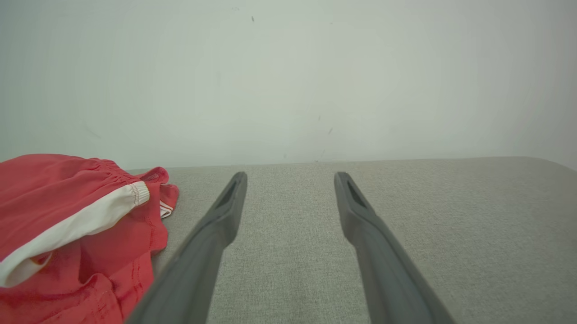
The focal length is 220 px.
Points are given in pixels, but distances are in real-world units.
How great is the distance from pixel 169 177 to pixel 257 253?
0.23 m

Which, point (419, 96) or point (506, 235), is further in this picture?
point (419, 96)

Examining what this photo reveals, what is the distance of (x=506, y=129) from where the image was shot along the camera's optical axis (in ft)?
1.99

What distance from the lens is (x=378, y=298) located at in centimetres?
6.0

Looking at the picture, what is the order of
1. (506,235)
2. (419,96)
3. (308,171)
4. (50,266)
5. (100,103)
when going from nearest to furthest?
(50,266)
(506,235)
(308,171)
(100,103)
(419,96)

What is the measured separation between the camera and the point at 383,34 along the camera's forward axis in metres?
0.47

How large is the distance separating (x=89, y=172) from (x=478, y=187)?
0.52 metres

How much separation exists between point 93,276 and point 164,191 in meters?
0.11

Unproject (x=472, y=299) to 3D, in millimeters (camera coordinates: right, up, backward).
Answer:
(166, -129, -185)

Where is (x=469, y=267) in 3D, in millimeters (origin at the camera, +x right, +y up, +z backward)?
(184, -113, -213)

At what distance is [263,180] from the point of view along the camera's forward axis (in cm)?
35.1

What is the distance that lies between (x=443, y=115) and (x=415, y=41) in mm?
216

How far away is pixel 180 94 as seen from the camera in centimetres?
48.2

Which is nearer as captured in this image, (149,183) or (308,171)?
(149,183)

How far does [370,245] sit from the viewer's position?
6.9 cm

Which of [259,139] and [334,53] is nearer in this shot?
[334,53]

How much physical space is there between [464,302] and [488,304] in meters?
0.02

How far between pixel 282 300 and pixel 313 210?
116 millimetres

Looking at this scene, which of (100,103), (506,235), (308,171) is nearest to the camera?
(506,235)

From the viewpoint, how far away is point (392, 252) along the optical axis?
0.07 meters

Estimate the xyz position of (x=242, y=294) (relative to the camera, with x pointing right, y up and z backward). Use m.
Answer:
(-0.038, -0.122, -0.190)

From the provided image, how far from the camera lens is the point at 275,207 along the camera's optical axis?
28.9cm

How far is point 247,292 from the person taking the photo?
0.628 feet
